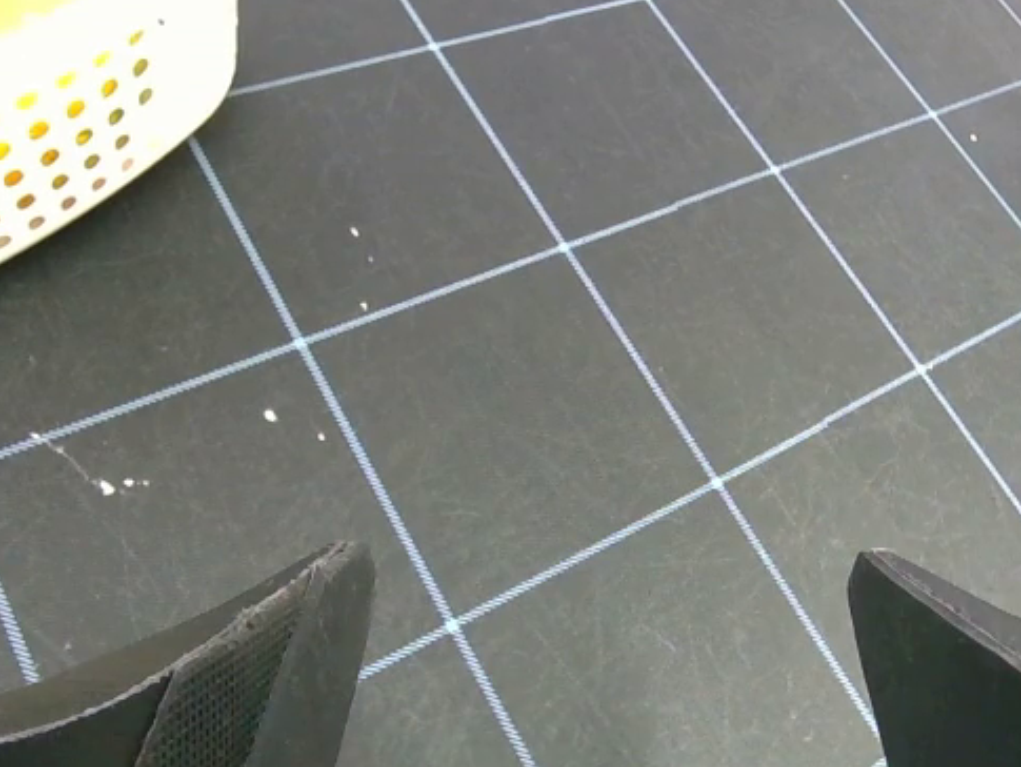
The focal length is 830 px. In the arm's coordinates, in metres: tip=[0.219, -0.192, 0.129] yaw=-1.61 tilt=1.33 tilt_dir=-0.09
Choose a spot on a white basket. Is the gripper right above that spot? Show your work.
White basket: at (72, 100)
Going straight down, the gripper lands at: (525, 689)
Gap right in the picture ≈ -0.140 m
Gap up in the picture ≈ 0.139 m
Picture right, in the arm's axes = (cos(yaw), sin(yaw)) = (cos(-1.61), sin(-1.61)) = (-0.039, -0.999)
Picture up, in the arm's axes = (-sin(yaw), cos(yaw)) = (0.999, -0.039)
Move = gap right × picture right + gap up × picture up = -0.140 × (-0.039, -0.999) + 0.139 × (0.999, -0.039) = (0.144, 0.134) m
Goal = tip + move = (0.219, -0.192) + (0.144, 0.134) = (0.363, -0.058) m
Length of the move = √(0.144² + 0.134²) = 0.197 m
Lined up (within 0.02 m)? 0.197 ≥ 0.02, so no
